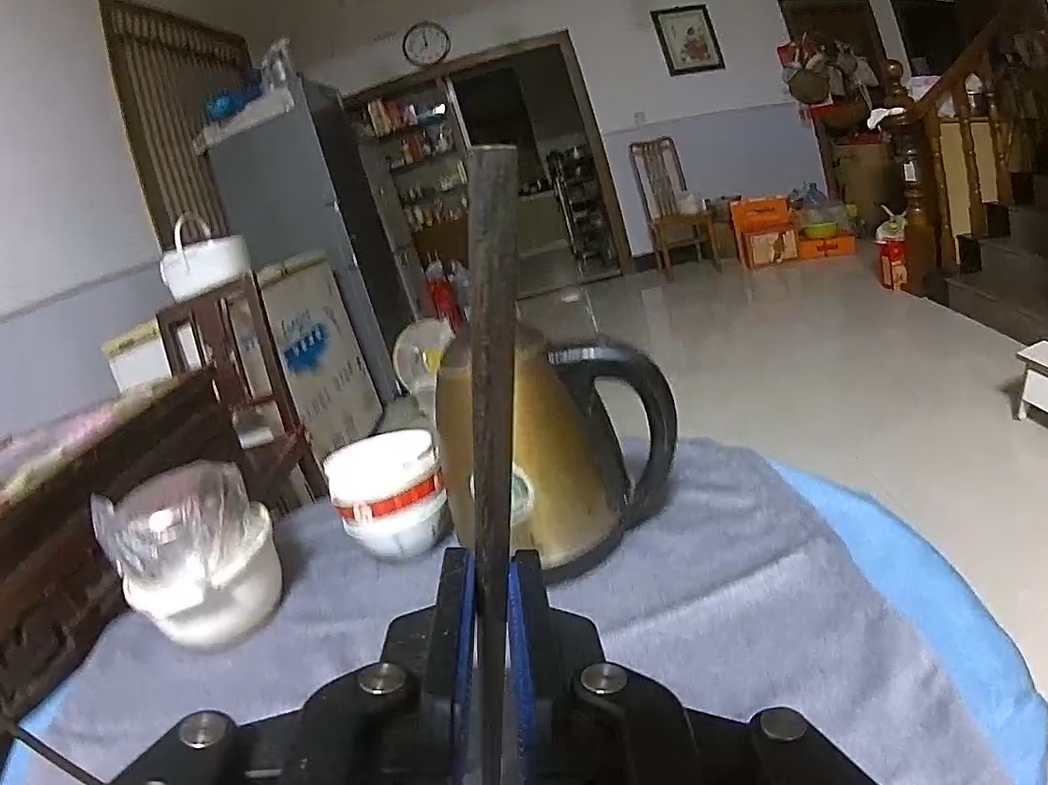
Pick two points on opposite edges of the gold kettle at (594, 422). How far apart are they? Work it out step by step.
Actual span ~ 19.2 cm
Edge pixels: (591, 566), (597, 339)
Span in pixels = sqrt((597 - 591)**2 + (566 - 339)**2) = 227 px
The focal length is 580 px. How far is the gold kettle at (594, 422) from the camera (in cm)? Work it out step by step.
Distance from the camera = focal length * actual span / span in pixels = 580 * 19.2 / 227 = 49.1 cm
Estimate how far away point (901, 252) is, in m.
2.423
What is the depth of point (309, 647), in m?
0.487
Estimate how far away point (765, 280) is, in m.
3.275
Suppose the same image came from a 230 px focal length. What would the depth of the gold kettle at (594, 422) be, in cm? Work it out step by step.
Distance from the camera = focal length * actual span / span in pixels = 230 * 19.2 / 227 = 19.5 cm
